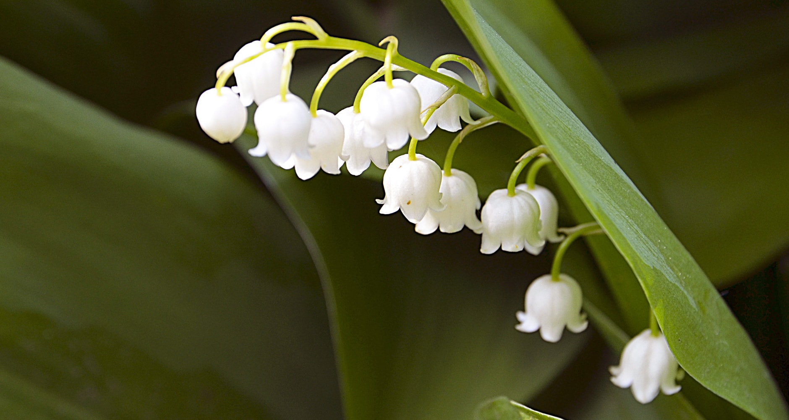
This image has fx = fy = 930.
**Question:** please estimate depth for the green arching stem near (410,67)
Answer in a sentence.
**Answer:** The green arching stem near (410,67) appears at a camera distance of 93 mm.

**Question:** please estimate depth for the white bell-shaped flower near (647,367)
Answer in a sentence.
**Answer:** The white bell-shaped flower near (647,367) appears at a camera distance of 124 mm.

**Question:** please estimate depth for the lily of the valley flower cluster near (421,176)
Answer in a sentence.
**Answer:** The lily of the valley flower cluster near (421,176) appears at a camera distance of 99 mm.

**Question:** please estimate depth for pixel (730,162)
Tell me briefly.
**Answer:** Pixel (730,162) appears at a camera distance of 152 mm.

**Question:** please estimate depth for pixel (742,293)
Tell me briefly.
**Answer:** Pixel (742,293) appears at a camera distance of 155 mm.

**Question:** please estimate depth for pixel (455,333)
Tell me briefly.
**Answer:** Pixel (455,333) appears at a camera distance of 149 mm.

